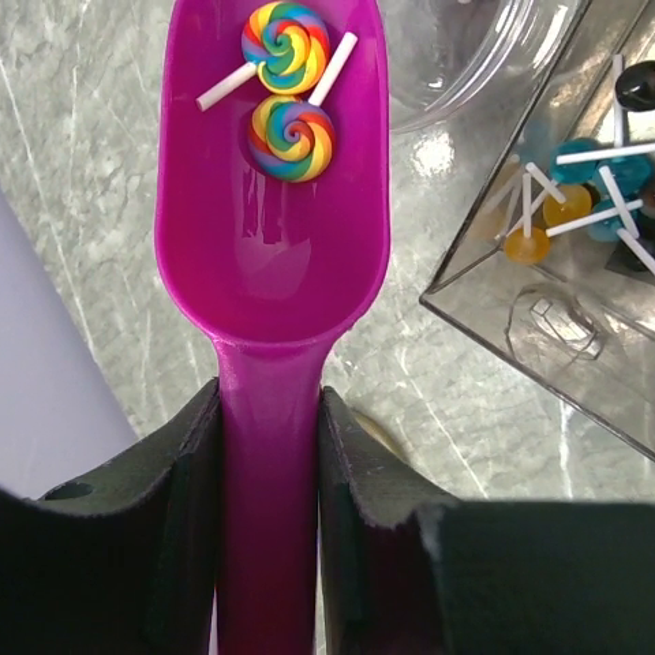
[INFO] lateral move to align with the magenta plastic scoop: 1 millimeter left.
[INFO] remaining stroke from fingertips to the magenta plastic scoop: 27 millimeters.
